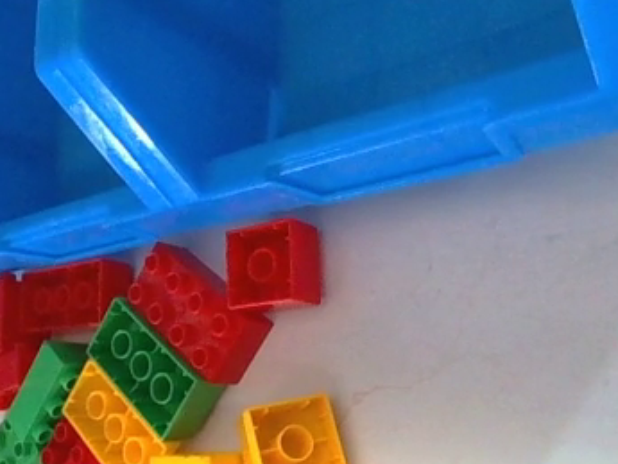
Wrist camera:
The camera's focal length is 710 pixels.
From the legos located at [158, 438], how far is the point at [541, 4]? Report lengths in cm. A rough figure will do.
21
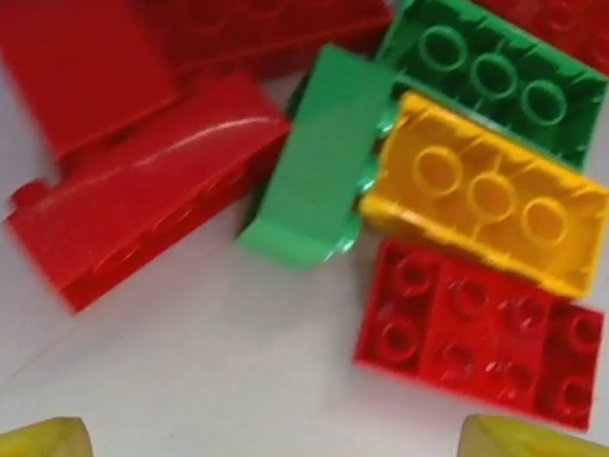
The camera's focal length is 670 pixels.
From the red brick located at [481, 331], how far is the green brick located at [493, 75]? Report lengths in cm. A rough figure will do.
7
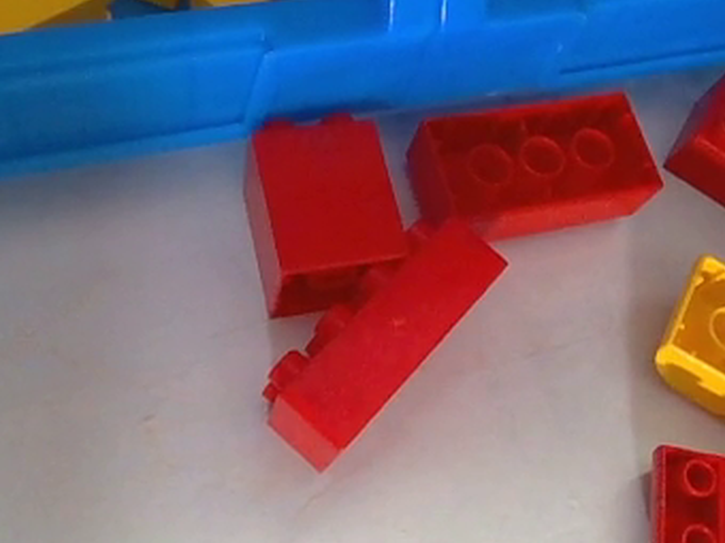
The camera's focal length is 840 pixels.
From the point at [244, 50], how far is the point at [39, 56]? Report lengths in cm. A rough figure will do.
4
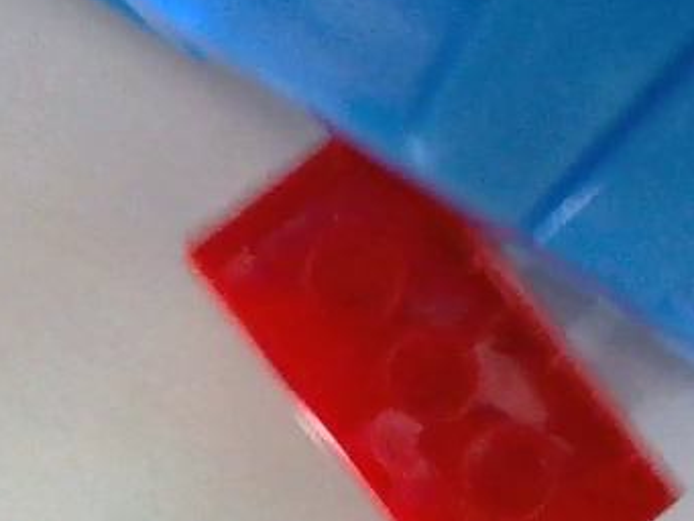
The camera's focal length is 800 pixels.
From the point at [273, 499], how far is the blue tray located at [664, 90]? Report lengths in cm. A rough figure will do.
9
